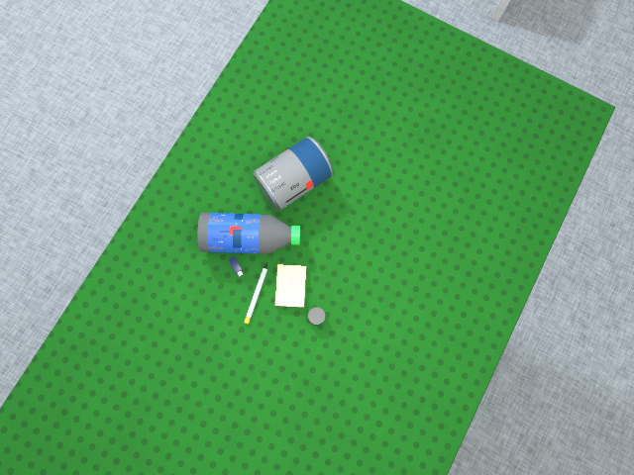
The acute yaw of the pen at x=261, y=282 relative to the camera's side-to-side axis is 72°.
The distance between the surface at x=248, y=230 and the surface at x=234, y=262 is 7 cm.
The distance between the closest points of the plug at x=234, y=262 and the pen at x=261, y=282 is 3 cm.
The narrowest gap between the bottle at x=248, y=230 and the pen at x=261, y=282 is 2 cm.
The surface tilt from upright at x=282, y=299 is 90°.
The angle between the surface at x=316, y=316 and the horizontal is 1°.
